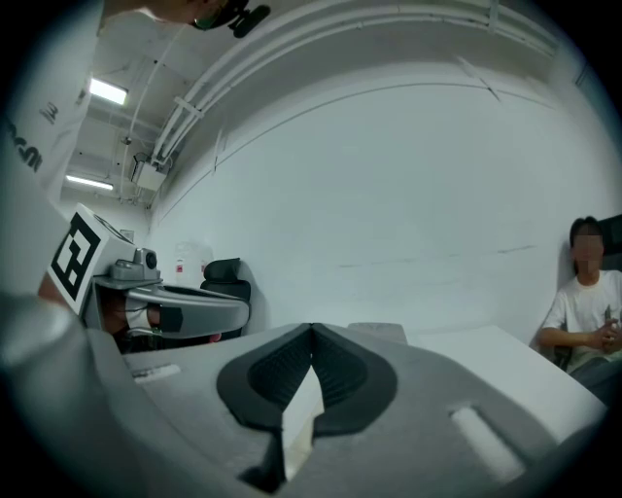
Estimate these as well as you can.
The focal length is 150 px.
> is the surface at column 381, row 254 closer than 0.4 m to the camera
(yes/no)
No
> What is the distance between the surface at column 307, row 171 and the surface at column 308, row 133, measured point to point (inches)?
11.8 in
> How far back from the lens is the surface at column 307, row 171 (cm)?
78.2 cm
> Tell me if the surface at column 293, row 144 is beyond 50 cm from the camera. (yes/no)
Yes
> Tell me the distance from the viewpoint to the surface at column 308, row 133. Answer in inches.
31.7 in
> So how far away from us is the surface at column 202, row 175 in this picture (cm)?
137.9 cm
